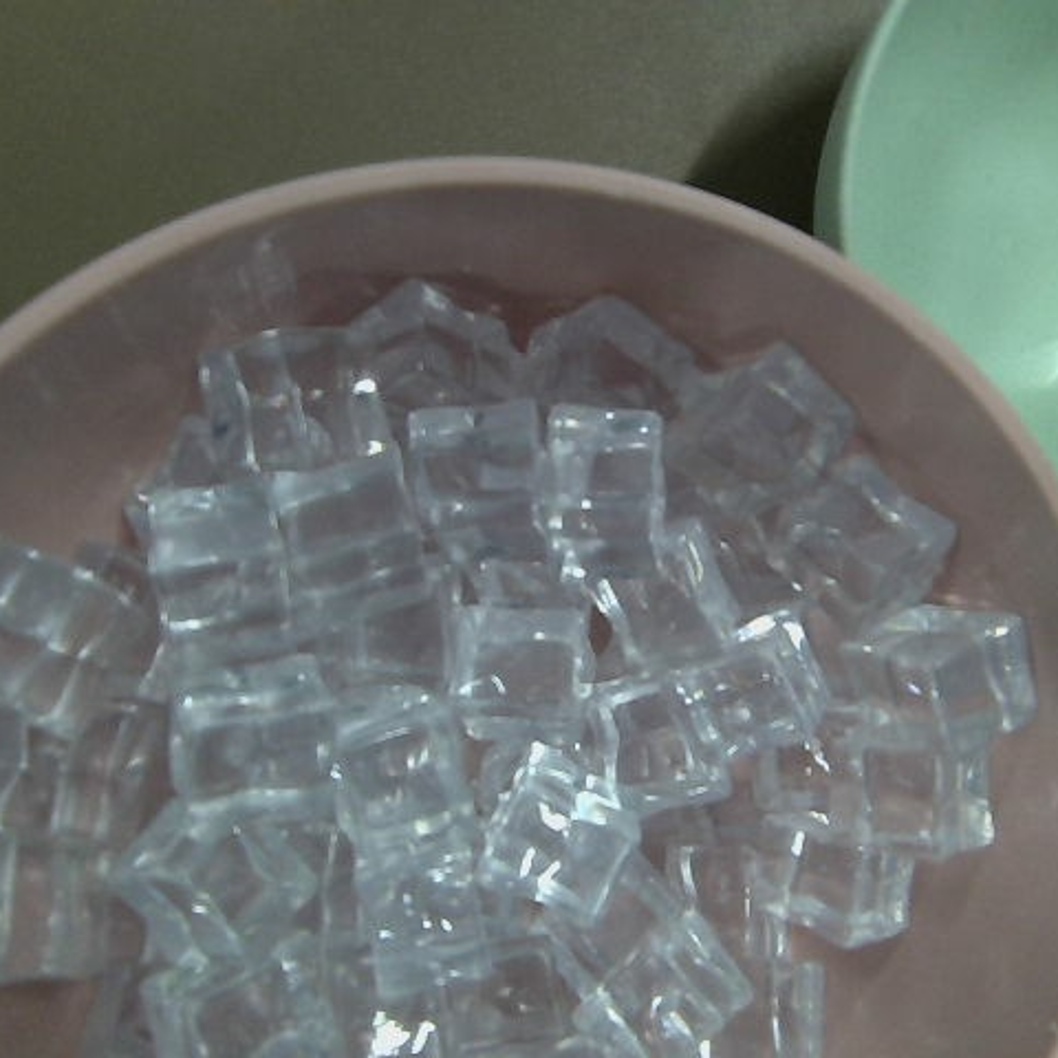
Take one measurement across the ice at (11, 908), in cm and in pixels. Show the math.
Actual size ≈ 2.2 cm
Opposite edges: (11, 836), (11, 981)
Apparent size = 981 − 836 = 145 px
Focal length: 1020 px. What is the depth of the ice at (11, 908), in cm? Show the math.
Depth = focal length × actual size ÷ apparent size = 1020 × 2.2 ÷ 145 = 15.5 cm
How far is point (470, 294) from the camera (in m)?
0.180
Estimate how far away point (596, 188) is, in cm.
13.4
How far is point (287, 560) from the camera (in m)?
0.171
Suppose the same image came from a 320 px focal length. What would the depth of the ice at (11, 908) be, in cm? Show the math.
Depth = focal length × actual size ÷ apparent size = 320 × 2.2 ÷ 145 = 4.9 cm
